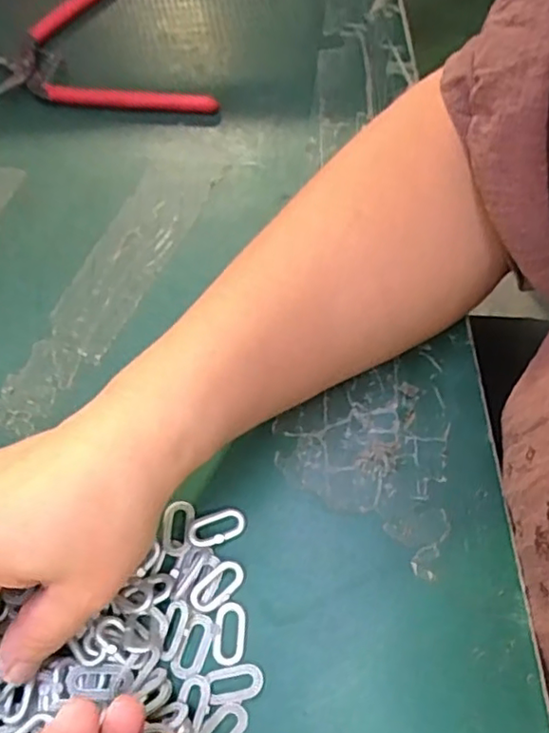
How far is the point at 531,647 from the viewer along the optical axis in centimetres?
23.8

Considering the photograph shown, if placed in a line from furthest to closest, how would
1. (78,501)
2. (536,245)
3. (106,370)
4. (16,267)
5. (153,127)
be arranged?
(153,127) → (16,267) → (106,370) → (536,245) → (78,501)

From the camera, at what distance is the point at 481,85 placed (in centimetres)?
24.0

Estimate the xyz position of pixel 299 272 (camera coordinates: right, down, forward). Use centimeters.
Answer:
(1.1, -3.6, 25.8)

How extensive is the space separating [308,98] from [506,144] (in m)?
0.195

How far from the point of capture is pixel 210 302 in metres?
0.258

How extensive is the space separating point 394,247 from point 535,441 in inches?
3.81

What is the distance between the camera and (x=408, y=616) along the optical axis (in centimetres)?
25.1

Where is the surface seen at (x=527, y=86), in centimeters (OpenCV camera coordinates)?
(8.8, -9.5, 22.4)

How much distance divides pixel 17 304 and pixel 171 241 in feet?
0.289

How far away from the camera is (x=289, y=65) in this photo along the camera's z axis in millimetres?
417

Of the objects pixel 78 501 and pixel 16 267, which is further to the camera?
pixel 16 267

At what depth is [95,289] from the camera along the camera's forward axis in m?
0.353

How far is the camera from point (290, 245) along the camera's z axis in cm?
26.3

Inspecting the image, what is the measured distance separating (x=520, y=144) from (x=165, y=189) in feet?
0.701

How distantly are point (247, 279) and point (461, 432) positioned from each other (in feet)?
0.401

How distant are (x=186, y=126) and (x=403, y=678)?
0.330 meters

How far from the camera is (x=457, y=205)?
26.7 centimetres

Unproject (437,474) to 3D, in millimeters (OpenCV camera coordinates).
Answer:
(76, 51, 280)

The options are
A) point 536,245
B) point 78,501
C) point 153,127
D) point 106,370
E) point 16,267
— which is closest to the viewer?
point 78,501

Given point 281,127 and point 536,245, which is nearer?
point 536,245

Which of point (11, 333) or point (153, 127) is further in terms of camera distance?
point (153, 127)

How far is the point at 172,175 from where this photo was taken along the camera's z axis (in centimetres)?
38.7
